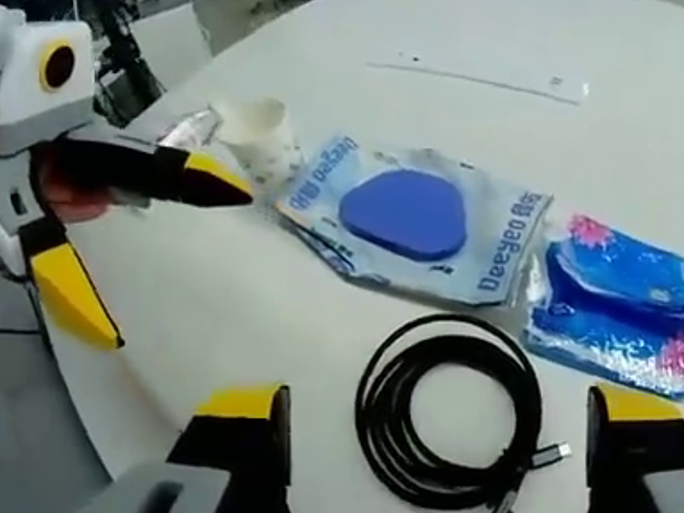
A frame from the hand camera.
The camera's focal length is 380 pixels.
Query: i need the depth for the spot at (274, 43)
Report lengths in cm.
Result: About 67.5 centimetres.
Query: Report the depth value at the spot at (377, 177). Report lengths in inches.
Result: It's roughly 12.7 inches from the lens.
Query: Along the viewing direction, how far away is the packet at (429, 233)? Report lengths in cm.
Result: I'd estimate 27.2 centimetres.
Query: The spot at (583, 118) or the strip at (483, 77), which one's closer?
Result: the spot at (583, 118)
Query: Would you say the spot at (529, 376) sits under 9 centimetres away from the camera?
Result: no
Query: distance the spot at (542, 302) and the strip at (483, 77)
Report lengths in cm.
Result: ~32.0 centimetres
